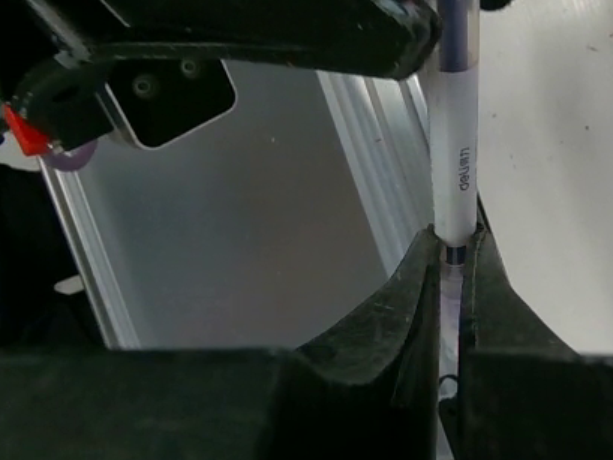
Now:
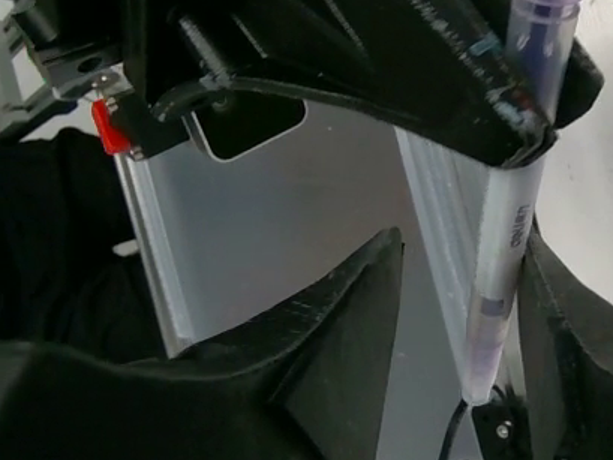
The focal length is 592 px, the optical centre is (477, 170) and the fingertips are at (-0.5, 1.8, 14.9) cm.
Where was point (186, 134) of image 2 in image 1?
[109, 124]
